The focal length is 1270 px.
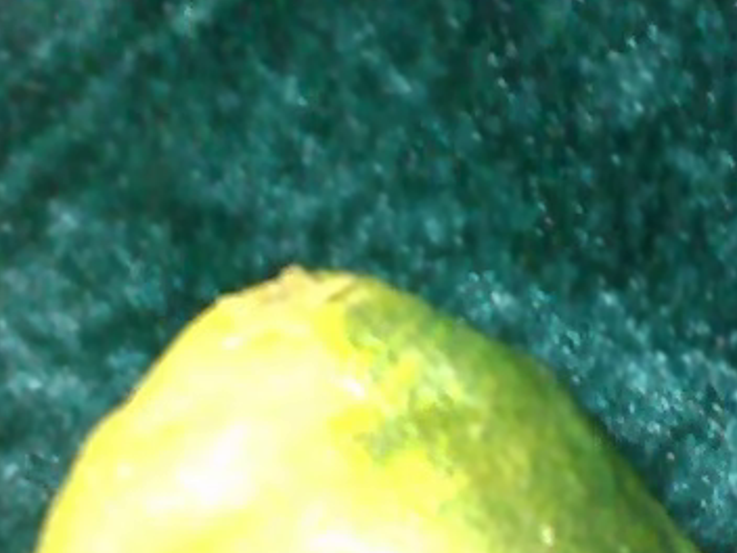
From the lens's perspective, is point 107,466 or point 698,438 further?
point 698,438

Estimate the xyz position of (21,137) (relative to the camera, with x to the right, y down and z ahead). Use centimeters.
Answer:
(-3.3, -1.3, 12.8)

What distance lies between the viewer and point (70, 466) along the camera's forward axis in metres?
0.137

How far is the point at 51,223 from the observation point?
13.0 cm

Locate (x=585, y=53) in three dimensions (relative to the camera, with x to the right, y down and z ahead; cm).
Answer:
(2.1, -2.1, 12.2)

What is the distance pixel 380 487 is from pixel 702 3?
0.198ft

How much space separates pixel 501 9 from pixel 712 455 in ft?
0.166

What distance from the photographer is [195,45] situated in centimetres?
12.5

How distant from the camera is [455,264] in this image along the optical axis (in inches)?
5.03

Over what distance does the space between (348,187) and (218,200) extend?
13 millimetres

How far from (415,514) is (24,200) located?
0.062 meters

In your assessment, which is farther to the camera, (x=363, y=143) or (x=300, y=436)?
(x=363, y=143)

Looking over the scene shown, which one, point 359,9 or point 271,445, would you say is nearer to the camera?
point 271,445

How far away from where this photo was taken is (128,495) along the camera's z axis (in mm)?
93

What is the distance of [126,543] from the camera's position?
9.1cm

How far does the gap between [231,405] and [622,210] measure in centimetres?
5.0

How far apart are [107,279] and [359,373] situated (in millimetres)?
46

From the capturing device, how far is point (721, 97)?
122 millimetres

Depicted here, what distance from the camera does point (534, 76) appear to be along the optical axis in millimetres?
123

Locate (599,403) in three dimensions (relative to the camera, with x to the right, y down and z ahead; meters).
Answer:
(0.024, 0.013, 0.130)

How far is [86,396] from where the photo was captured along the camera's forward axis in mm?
134
